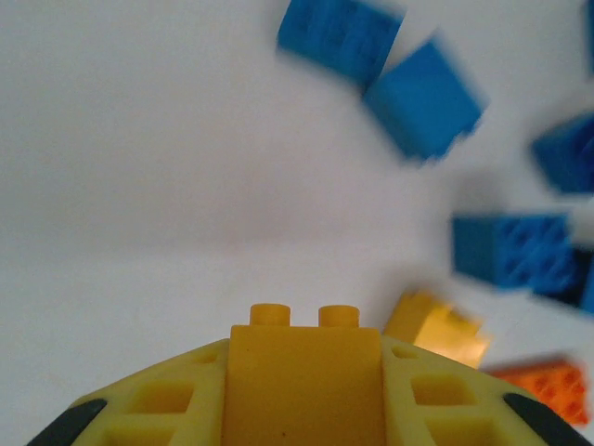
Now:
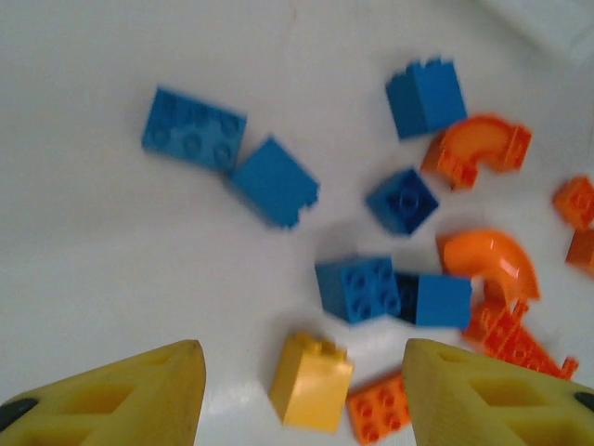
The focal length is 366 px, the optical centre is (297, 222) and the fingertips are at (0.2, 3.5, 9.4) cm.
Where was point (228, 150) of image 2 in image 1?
[373, 55]
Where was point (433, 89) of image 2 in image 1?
out of view
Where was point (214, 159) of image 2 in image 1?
[356, 64]
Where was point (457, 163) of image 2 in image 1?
out of view
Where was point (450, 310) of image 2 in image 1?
out of view
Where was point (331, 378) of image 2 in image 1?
[458, 351]
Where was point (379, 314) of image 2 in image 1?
[535, 285]
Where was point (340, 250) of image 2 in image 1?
[486, 203]
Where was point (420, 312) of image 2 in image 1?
[592, 295]
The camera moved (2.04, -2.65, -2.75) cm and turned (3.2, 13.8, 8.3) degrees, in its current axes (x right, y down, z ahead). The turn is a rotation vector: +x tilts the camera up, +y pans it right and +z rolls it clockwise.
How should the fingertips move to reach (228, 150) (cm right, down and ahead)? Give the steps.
In image 1: (373, 55)
Lens distortion: small
Without the rotation = (373, 55) rotated by (-3.2, -13.8, -8.3) degrees = (261, 78)
Disparity in y = 78 - 150 = -72 px
Pixels from centre = 78 - 222 = -144 px
Depth = (focal length × move down - pixels from centre × move ahead) / disparity = (366 × (-2.65) - (-144) × (-2.75)) / (-72) = (-969.9 - 396) / (-72) = -1365.9 / (-72) = 19.0 cm
Right of the camera = (x - centre x) × depth / focal length = (228 - 297) × 19.0 / 366 = -3.6 cm
Down from the camera = (y - centre y) × depth / focal length = (150 - 222) × 19.0 / 366 = -3.7 cm
Offset = (right, down, depth) - fingertips = (-3.6, -3.7, 19.0) - (0.2, 3.5, 9.4) = (-3.8, -7.2, 9.6) cm
Is that point where the fingertips would close? no
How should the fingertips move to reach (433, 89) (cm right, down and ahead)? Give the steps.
In image 1: out of view, so can't triangulate
Depth by eye ≈ 21.9 cm
Right of the camera = (x - centre x) × depth / focal length = (433 - 297) × 21.9 / 366 = 8.1 cm
Down from the camera = (y - centre y) × depth / focal length = (89 - 222) × 21.9 / 366 = -8.0 cm
Offset = (right, down, depth) - fingertips = (8.1, -8.0, 21.9) - (0.2, 3.5, 9.4) = (7.9, -11.5, 12.5) cm
Is that point where the fingertips would close? no
